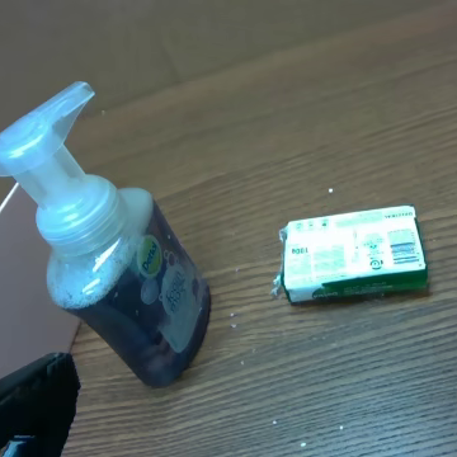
<question>Drag the bottle at (127,283) horizontally toward the nearest side edge of the frame. Which of its sides is at the back, right or left?</question>
<answer>right</answer>
<question>Which half, top or bottom, does the bottle at (127,283) occupy after the frame is given a three-quarter turn clockwise?</question>
<answer>bottom</answer>
